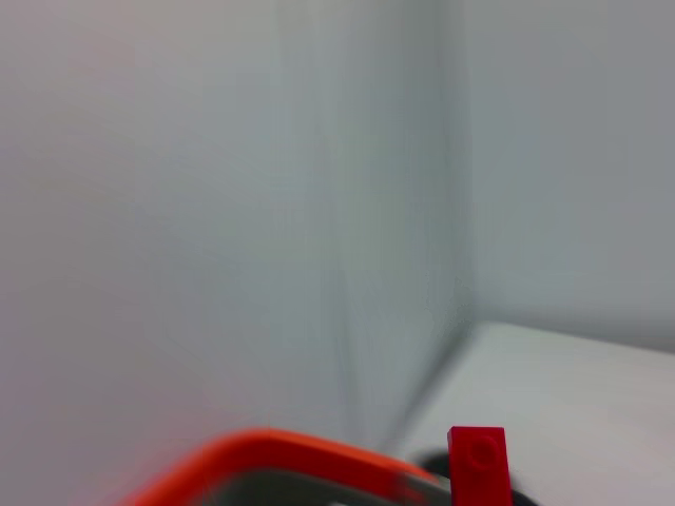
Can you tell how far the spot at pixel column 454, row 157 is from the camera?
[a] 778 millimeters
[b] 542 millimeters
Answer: [a] 778 millimeters
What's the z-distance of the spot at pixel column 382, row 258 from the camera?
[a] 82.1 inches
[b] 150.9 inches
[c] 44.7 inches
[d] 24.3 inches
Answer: [d] 24.3 inches
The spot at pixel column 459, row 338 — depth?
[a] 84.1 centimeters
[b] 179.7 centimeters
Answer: [a] 84.1 centimeters
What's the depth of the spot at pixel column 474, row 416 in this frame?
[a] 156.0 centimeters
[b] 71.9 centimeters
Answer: [b] 71.9 centimeters
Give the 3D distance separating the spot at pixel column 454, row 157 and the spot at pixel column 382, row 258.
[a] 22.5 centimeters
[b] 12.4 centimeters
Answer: [a] 22.5 centimeters
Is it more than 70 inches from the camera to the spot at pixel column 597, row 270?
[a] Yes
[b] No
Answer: [b] No
